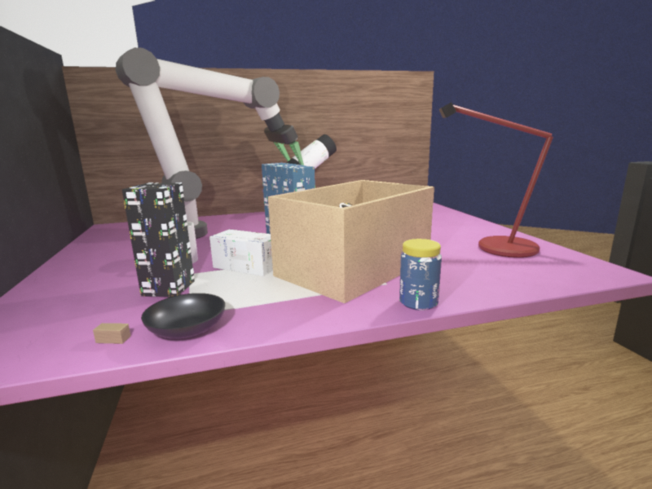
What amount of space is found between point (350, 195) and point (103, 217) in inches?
35.51

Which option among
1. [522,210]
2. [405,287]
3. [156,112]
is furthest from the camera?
[156,112]

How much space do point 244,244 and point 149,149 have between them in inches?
28.06

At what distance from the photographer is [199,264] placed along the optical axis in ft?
2.97

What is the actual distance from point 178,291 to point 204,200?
2.362ft

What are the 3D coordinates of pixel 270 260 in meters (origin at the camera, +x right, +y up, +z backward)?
(-0.121, -0.034, -0.834)

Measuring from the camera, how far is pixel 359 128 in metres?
1.47

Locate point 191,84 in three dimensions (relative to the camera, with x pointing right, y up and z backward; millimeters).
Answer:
(-360, 429, -1033)

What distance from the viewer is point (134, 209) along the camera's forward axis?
26.82 inches

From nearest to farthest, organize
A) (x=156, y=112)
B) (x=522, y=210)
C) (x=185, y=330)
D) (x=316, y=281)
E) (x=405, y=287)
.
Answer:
1. (x=185, y=330)
2. (x=405, y=287)
3. (x=316, y=281)
4. (x=522, y=210)
5. (x=156, y=112)

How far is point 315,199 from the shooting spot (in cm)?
85.3

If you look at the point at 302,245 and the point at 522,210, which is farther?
the point at 522,210

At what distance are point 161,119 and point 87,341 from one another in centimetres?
64.2

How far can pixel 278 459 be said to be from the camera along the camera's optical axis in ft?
3.71

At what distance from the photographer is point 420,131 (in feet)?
5.03

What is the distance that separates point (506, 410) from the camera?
4.276 ft

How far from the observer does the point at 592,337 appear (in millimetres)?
1733

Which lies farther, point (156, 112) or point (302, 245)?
point (156, 112)

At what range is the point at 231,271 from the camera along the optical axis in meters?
0.85

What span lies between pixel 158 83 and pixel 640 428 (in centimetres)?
175.2

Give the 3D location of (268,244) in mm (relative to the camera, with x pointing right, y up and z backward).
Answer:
(-123, -1, -822)

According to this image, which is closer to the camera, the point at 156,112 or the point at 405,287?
the point at 405,287

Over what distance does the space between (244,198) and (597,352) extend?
158.4 cm
